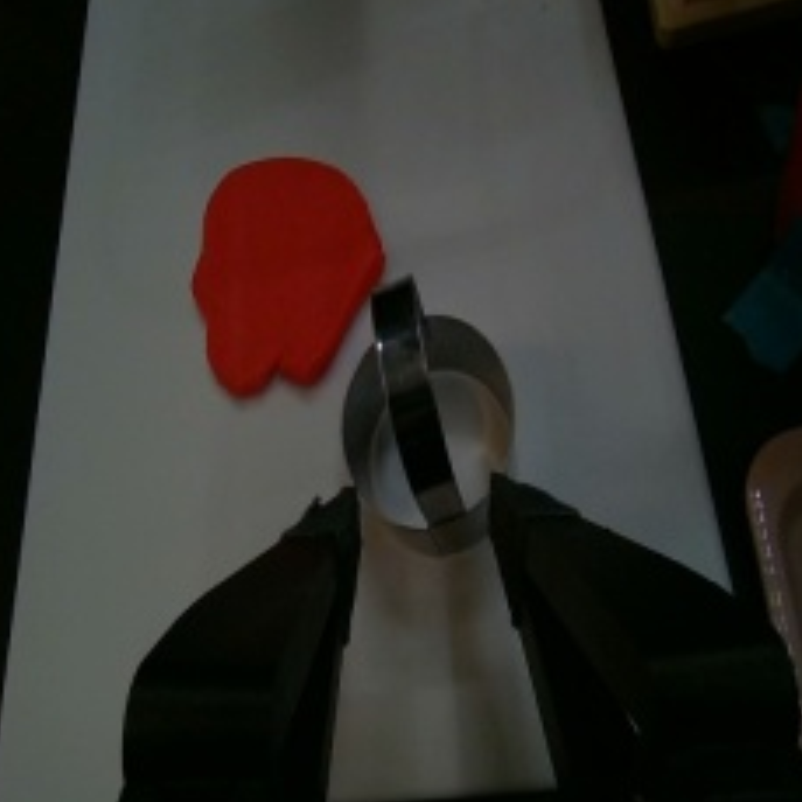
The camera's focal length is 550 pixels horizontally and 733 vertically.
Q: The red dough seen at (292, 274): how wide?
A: About 83 mm
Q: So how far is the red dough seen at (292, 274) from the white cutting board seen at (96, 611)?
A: About 129 mm
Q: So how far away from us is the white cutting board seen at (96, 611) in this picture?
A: About 219 mm
